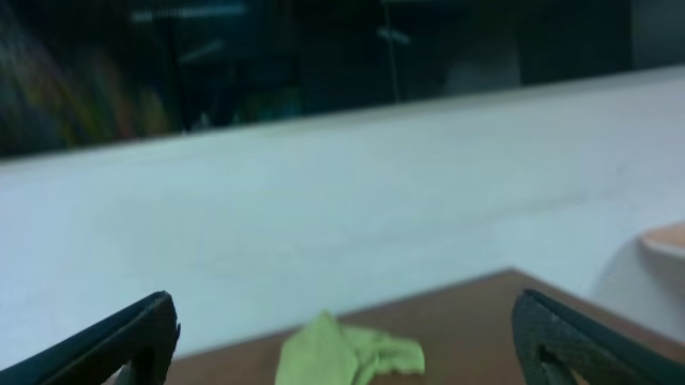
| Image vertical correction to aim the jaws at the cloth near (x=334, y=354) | Down. |
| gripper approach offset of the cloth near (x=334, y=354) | 26.9 cm. |
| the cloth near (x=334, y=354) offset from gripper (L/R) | Left 0.9 cm. |
